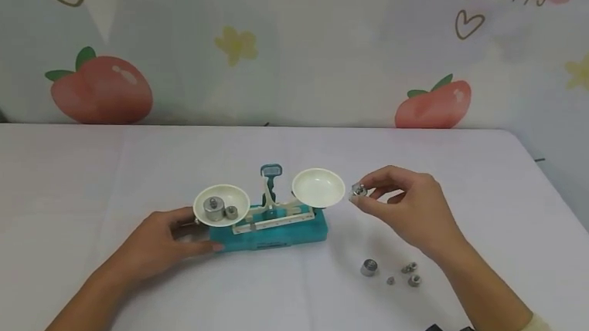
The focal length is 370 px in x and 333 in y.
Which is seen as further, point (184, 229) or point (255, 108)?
point (255, 108)

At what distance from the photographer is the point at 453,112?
74.2cm

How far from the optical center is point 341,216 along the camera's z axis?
0.573 m

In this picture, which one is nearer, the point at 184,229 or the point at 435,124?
the point at 184,229

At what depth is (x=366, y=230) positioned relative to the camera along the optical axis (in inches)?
21.76

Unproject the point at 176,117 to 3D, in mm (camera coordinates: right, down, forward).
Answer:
(-222, -100, 722)

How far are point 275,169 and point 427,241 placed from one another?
0.641ft

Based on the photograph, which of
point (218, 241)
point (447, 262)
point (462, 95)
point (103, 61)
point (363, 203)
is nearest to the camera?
point (447, 262)

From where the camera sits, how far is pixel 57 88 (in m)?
0.628

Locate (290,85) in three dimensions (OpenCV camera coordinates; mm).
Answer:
(-7, -150, 640)

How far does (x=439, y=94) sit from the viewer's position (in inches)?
27.44

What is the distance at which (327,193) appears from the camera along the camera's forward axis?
477mm

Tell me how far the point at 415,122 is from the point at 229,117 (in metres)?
0.371

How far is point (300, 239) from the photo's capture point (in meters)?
0.528

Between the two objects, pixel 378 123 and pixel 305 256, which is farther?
pixel 378 123

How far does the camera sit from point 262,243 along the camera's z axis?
20.23 inches

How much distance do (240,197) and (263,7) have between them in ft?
0.980

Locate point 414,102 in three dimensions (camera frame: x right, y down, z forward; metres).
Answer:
(0.227, -0.132, 0.699)

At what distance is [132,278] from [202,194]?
13.3cm

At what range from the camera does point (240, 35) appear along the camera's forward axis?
57.5 cm

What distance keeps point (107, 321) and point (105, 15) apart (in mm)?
476

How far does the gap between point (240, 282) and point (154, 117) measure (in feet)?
1.374

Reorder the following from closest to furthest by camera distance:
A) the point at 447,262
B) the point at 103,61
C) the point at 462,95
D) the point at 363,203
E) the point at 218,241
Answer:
the point at 447,262
the point at 363,203
the point at 218,241
the point at 103,61
the point at 462,95
